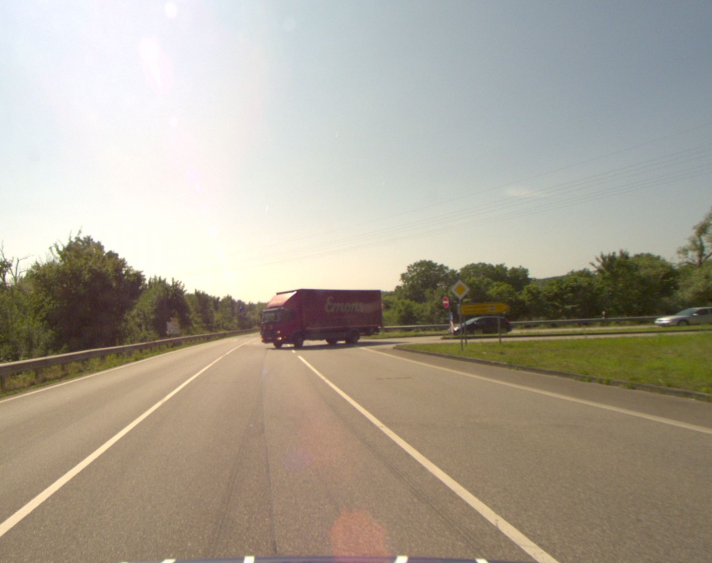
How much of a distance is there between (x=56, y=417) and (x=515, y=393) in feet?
31.5

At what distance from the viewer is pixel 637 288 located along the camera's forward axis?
59.3 metres

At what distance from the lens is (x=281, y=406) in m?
8.88

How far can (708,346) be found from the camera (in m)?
19.6

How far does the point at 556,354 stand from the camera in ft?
60.2

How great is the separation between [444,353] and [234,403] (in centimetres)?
1187

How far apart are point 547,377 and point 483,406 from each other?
4278 millimetres

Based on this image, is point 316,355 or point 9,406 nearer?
point 9,406

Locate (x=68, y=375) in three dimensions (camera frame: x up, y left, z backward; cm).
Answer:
(-315, 987, -1348)

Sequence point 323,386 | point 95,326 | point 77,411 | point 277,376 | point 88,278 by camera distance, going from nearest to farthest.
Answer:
point 77,411 < point 323,386 < point 277,376 < point 88,278 < point 95,326

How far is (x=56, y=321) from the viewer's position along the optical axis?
1009 inches

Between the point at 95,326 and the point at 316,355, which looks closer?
the point at 316,355

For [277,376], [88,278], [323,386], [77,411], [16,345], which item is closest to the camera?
[77,411]

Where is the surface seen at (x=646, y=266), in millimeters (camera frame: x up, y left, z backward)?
(1196, -30612, -59612)

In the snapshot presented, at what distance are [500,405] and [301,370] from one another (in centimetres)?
784

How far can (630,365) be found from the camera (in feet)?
46.3

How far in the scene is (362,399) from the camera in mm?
9769

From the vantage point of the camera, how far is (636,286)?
5741 cm

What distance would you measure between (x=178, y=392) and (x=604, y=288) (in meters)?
56.0

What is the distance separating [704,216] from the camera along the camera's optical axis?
61.5 m

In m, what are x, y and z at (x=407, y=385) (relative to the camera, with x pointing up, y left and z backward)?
(-2.67, -1.18, -11.96)

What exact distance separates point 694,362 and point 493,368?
4.95 meters
